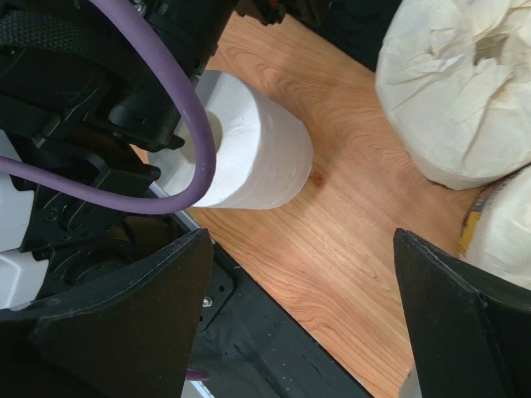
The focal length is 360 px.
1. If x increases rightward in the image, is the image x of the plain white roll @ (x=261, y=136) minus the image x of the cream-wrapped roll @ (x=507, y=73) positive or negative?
Negative.
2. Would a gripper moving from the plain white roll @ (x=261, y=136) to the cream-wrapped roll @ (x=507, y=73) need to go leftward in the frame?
No.
